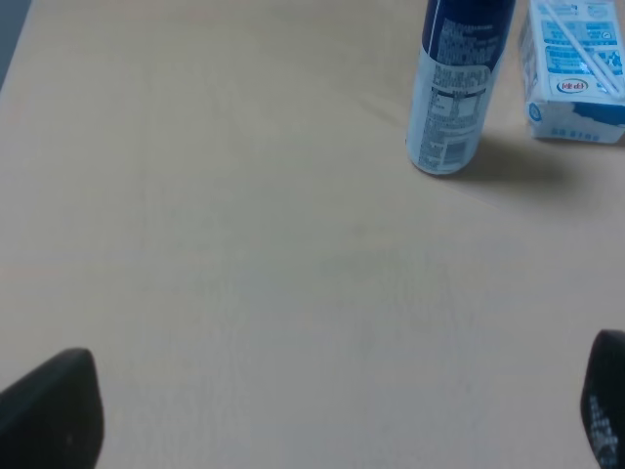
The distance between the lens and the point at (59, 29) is 52.3 centimetres.
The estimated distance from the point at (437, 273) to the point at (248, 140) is 17.4 centimetres.
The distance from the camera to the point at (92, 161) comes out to 44.5 centimetres.
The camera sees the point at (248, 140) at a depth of 45.0 centimetres.
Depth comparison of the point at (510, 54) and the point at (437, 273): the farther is the point at (510, 54).
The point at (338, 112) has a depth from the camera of 46.1 centimetres.
